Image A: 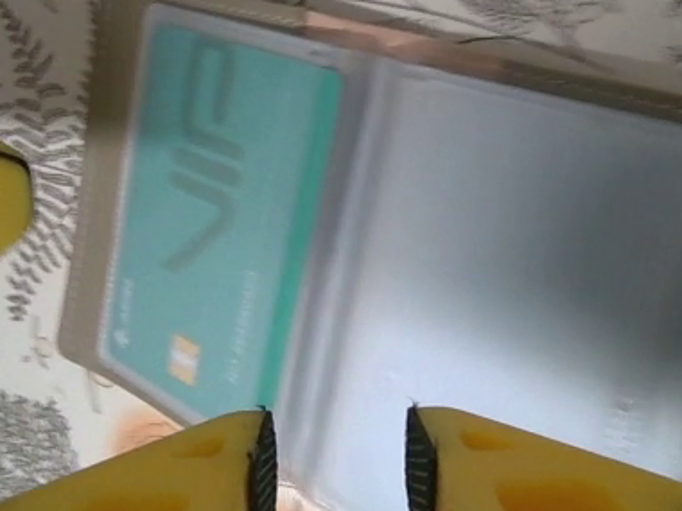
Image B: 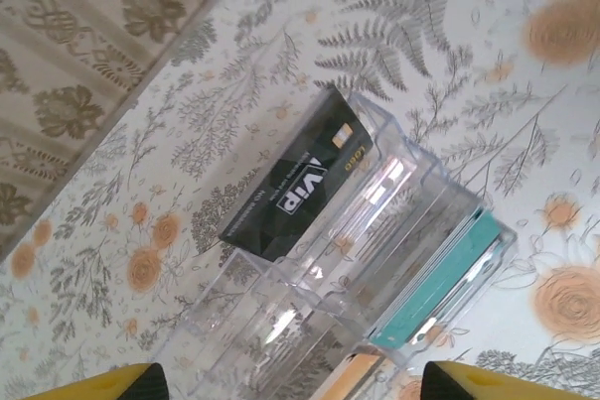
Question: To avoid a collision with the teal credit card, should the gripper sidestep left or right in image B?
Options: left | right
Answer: left

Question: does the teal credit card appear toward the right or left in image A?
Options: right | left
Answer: left

